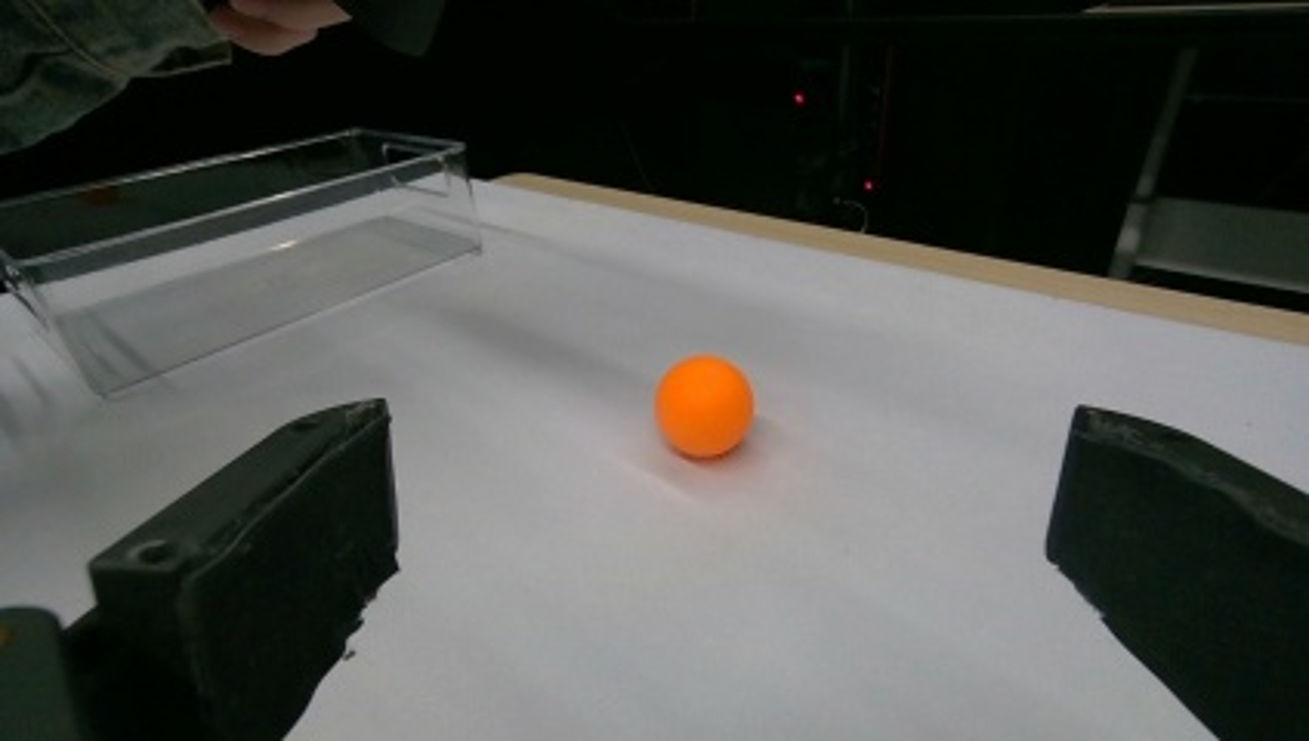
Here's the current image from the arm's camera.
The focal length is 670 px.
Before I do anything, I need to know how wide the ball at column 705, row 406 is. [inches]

1.5

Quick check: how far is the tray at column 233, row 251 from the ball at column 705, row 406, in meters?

0.291

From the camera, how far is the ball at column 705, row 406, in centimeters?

25.3

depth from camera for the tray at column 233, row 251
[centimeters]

37.1

